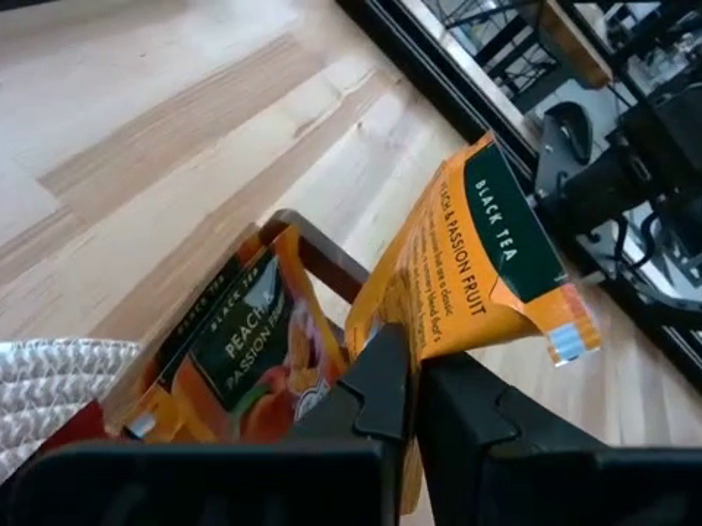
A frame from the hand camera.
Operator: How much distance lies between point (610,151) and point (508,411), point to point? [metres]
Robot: 0.447
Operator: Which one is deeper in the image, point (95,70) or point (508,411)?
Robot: point (95,70)
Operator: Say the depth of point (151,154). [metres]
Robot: 0.225
